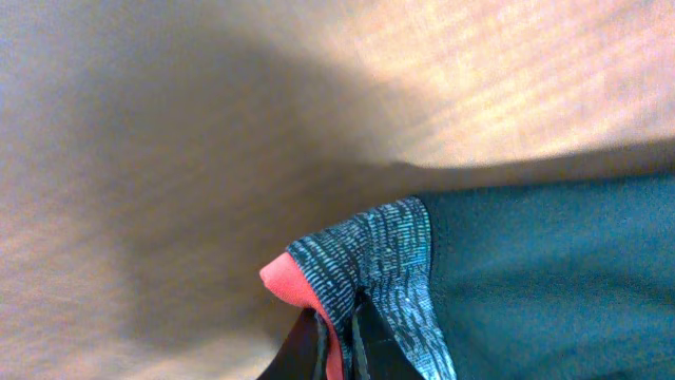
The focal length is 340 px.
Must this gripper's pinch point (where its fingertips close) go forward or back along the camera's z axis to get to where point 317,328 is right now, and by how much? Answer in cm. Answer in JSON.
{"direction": "back", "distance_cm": 2.4}

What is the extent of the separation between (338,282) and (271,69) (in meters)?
0.068

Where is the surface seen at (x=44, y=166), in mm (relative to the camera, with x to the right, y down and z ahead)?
(-91, -7, 105)

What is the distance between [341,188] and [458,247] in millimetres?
41

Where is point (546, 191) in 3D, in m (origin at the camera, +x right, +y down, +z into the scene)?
(0.067, 0.000, 0.110)

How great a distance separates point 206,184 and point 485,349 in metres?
0.104

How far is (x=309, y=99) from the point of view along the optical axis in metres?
0.108

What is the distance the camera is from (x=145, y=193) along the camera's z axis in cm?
10.7

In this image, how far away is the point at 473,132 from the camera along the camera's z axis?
111 mm

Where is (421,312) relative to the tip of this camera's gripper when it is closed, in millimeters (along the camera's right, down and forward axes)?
(26, 4, 11)

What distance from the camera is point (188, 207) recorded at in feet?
0.353

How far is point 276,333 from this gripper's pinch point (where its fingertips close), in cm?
2.7

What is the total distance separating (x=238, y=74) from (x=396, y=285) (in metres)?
0.081

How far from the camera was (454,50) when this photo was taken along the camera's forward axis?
11.0 cm

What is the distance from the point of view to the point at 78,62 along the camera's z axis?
4.12 inches

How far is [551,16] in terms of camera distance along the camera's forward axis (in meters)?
0.112

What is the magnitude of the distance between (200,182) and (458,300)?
8.9 centimetres

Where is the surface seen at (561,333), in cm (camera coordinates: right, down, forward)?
(7.3, 4.7, 11.1)

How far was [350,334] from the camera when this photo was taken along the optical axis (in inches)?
3.33

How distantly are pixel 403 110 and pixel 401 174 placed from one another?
0.068 feet

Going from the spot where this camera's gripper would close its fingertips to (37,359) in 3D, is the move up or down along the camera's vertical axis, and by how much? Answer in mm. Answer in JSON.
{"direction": "down", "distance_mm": 19}

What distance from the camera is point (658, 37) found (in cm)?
11.4
